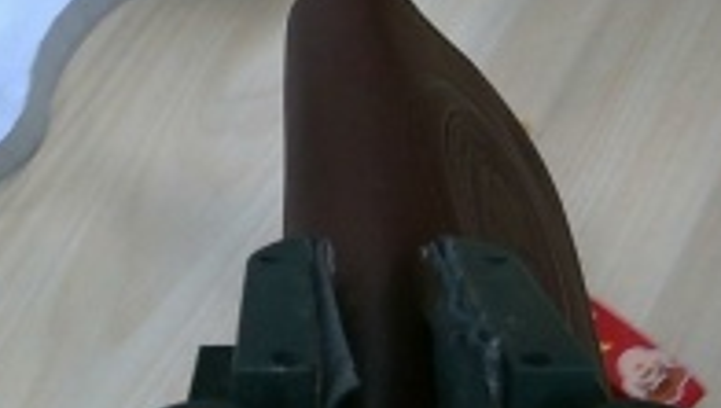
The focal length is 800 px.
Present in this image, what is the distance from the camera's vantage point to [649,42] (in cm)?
26.6

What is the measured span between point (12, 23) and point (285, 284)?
0.712 feet

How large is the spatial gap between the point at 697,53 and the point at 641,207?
0.057 meters

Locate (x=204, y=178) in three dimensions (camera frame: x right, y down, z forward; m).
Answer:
(-0.051, -0.008, 0.256)

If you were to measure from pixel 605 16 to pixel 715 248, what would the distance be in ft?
0.277

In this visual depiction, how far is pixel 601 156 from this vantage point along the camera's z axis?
9.91 inches

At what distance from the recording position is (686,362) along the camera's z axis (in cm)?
22.7

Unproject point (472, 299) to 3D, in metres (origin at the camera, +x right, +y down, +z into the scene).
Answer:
(0.012, 0.011, 0.088)

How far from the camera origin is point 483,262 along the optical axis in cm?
9.7

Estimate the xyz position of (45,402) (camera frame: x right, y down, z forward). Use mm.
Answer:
(-94, 60, 231)

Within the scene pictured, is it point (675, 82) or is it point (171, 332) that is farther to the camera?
point (675, 82)

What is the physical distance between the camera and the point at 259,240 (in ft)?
0.810

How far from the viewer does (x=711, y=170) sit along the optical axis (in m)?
0.248

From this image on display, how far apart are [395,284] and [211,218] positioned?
0.500 feet

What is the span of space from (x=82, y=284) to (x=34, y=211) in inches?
1.24

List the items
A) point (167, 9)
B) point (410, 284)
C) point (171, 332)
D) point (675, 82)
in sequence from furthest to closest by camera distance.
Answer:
point (167, 9), point (675, 82), point (171, 332), point (410, 284)

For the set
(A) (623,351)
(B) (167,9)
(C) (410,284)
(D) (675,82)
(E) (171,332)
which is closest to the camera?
(C) (410,284)

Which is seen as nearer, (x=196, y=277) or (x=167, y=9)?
(x=196, y=277)

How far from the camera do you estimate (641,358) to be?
0.215 m

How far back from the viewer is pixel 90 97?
269 millimetres

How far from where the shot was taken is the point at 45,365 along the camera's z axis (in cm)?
23.5

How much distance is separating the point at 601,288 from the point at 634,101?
63mm
